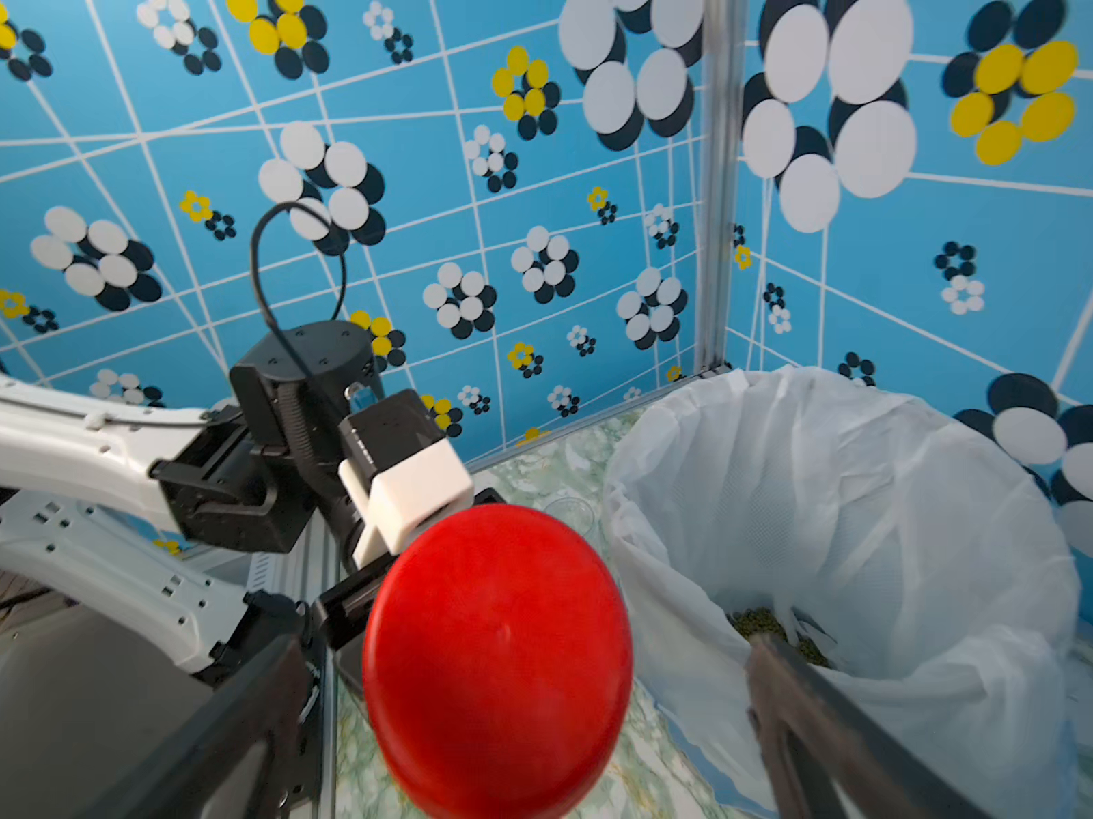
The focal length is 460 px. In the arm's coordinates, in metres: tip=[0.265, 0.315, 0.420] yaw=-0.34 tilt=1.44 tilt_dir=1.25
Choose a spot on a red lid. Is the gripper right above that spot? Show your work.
Red lid: at (499, 646)
Spot straight below the gripper: (518, 671)
Error right in the image ≈ -0.005 m
Error up in the image ≈ 0.005 m
Image right, in the arm's axes = (cos(yaw), sin(yaw)) = (cos(-0.34), sin(-0.34)) = (0.943, -0.333)
Image up, in the arm's axes = (-sin(yaw), cos(yaw)) = (0.333, 0.943)
Move = error right × image right + error up × image up = -0.005 × (0.943, -0.333) + 0.005 × (0.333, 0.943) = (-0.003, 0.006) m
New position = tip + move = (0.265, 0.315) + (-0.003, 0.006) = (0.262, 0.321) m
Length of the move = √((-0.003)² + 0.006²) = 0.007 m
Lined up (within 0.02 m)? 0.007 < 0.02, so yes
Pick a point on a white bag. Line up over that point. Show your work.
White bag: at (799, 493)
Spot straight below the gripper: (518, 671)
Error right in the image ≈ 0.211 m
Error up in the image ≈ 0.235 m
Image right, in the arm's axes = (cos(yaw), sin(yaw)) = (cos(-0.34), sin(-0.34)) = (0.943, -0.333)
Image up, in the arm's axes = (-sin(yaw), cos(yaw)) = (0.333, 0.943)
Move = error right × image right + error up × image up = 0.211 × (0.943, -0.333) + 0.235 × (0.333, 0.943) = (0.277, 0.151) m
New position = tip + move = (0.265, 0.315) + (0.277, 0.151) = (0.542, 0.466) m
Length of the move = √(0.277² + 0.151²) = 0.315 m
Lined up already (within 0.02 m)? 0.315 ≥ 0.02, so no
